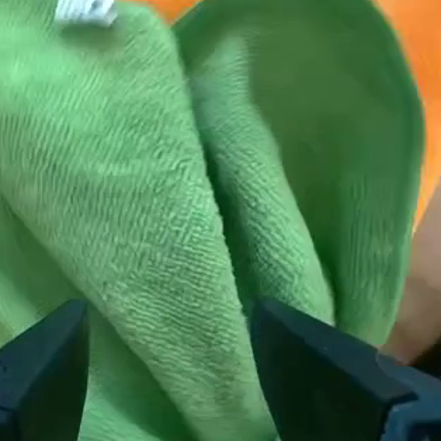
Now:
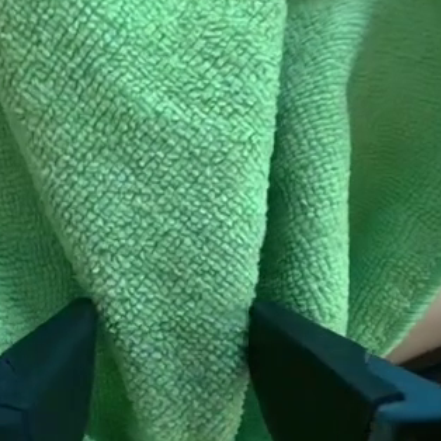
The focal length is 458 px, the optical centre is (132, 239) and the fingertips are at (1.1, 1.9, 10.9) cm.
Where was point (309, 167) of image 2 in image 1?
[240, 170]
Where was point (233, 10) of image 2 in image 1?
[140, 88]
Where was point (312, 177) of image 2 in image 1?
[244, 177]
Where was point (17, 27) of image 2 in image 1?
[6, 157]
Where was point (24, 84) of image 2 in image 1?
[21, 191]
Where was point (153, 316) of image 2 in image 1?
[157, 318]
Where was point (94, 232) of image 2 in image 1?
[95, 271]
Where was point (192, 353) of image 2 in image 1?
[194, 333]
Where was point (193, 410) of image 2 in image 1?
[213, 382]
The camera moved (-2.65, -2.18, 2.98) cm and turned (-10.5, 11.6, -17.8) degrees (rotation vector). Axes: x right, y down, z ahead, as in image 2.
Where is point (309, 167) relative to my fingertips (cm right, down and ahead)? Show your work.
Match in image 1: (240, 170)
Lens distortion: small
Corrected for the turn = (240, 170) rotated by (10.5, -11.6, 17.8) degrees = (178, 109)
Parallax in x = 178 - 309 = -131 px
Pixels from centre = 178 - 132 = 46 px
Depth = (focal length * move right - pixels from centre * move ahead) / parallax = (458 * (-2.65) - 46 * 2.98) / (-131) = (-1213.7 - 137.08) / (-131) = -1350.78 / (-131) = 10.3 cm
Right of the camera = (x - centre x) * depth / focal length = (309 - 132) * 10.3 / 458 = 4.0 cm
Down from the camera = (y - centre y) * depth / focal length = (167 - 239) * 10.3 / 458 = -1.6 cm
From the fingertips = (right, down, depth) - fingertips = (4.0, -1.6, 10.3) - (1.1, 1.9, 10.9) = (2.9, -3.5, -0.6) cm
Between the fingers? no
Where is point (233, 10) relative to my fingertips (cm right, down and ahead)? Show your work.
Match in image 1: (140, 88)
Lens distortion: small
Corrected for the turn = (140, 88) rotated by (10.5, -11.6, 17.8) degrees = (109, -17)
Parallax in x = 109 - 233 = -124 px
Pixels from centre = 109 - 132 = -23 px
Depth = (focal length * move right - pixels from centre * move ahead) / parallax = (458 * (-2.65) - (-23) * 2.98) / (-124) = (-1213.7 - (-68.54)) / (-124) = -1145.16 / (-124) = 9.2 cm
Right of the camera = (x - centre x) * depth / focal length = (233 - 132) * 9.2 / 458 = 2.0 cm
Down from the camera = (y - centre y) * depth / focal length = (10 - 239) * 9.2 / 458 = -4.6 cm
From the fingertips = (right, down, depth) - fingertips = (2.0, -4.6, 9.2) - (1.1, 1.9, 10.9) = (0.9, -6.5, -1.7) cm
Between the fingers? no
